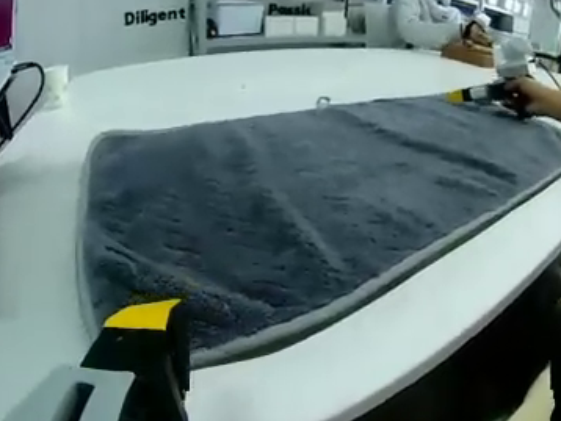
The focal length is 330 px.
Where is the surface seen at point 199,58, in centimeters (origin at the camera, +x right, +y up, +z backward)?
(-29.2, 48.3, -100.7)

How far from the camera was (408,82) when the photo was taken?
28.03 inches

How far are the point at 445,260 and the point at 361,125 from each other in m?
0.257

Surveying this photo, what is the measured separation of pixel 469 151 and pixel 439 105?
0.209 metres

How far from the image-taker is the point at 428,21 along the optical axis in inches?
53.00

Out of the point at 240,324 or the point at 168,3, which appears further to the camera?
the point at 168,3

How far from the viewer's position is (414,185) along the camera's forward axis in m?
0.287

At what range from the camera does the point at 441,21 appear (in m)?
1.348

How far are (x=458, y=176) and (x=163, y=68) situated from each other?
88.7cm

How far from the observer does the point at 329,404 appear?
5.41 inches

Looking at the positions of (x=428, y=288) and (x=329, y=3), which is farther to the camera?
(x=329, y=3)

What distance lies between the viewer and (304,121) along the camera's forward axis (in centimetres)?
43.7

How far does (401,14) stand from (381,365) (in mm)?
1705

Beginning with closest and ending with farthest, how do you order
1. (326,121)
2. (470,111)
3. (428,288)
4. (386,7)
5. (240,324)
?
(240,324), (428,288), (326,121), (470,111), (386,7)

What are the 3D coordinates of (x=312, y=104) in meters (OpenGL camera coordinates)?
(0.049, 0.173, -0.524)

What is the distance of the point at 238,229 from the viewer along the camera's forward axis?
24.2 centimetres

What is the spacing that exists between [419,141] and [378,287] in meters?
0.249

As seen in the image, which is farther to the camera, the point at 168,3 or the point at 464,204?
the point at 168,3

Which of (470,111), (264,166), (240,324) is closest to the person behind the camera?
(240,324)

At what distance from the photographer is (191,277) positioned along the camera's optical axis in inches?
7.75

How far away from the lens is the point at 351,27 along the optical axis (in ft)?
8.522

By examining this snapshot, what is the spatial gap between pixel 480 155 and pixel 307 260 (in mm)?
267

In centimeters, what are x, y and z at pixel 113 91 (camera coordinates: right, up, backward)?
(-40.1, 24.7, -66.6)
